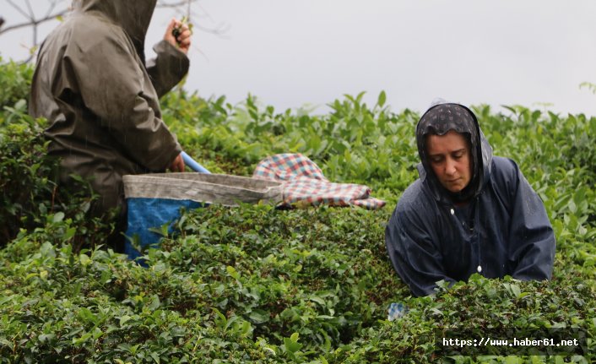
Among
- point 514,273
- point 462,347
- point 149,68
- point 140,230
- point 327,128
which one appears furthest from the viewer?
point 327,128

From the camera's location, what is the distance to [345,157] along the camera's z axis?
1764 centimetres

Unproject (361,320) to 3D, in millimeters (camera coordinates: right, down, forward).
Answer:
(377, 818, 10922)

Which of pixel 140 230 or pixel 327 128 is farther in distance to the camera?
pixel 327 128

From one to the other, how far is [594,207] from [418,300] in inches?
278

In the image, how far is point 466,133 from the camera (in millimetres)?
10930

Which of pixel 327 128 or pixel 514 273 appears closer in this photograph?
pixel 514 273

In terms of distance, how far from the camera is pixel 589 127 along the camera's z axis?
19828 millimetres

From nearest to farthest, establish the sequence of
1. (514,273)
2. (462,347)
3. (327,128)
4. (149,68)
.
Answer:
1. (462,347)
2. (514,273)
3. (149,68)
4. (327,128)

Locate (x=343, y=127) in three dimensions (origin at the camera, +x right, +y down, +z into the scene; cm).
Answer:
(50, -60, 2047)

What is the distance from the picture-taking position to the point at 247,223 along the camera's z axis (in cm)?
1259

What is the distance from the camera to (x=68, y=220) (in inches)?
508

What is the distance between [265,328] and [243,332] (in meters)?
0.66

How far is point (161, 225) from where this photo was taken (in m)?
13.0

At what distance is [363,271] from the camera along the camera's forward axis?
11641 millimetres

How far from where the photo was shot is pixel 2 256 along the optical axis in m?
12.1

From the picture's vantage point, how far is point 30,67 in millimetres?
20297

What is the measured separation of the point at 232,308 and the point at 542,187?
7365 millimetres

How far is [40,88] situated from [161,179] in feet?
5.15

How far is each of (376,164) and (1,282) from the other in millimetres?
7253

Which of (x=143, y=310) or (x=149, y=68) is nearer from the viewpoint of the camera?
(x=143, y=310)

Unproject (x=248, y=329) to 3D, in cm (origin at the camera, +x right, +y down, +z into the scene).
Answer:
(-25, 73, 919)

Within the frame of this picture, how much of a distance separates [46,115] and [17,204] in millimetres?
927
